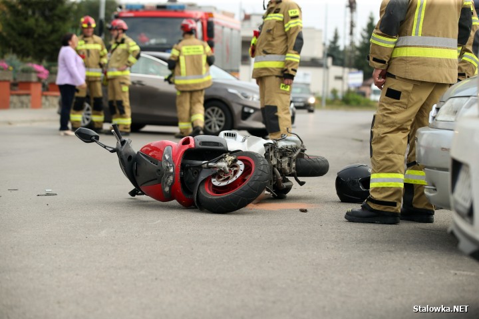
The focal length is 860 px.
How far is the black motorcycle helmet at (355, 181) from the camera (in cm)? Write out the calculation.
Endpoints: (353, 164), (353, 203)
Actual size ≈ 33.0 cm
Size in pixels = 203 - 164 = 39 px
Distance = focal length * actual size / size in pixels = 860 * 33.0 / 39 = 727.7 cm
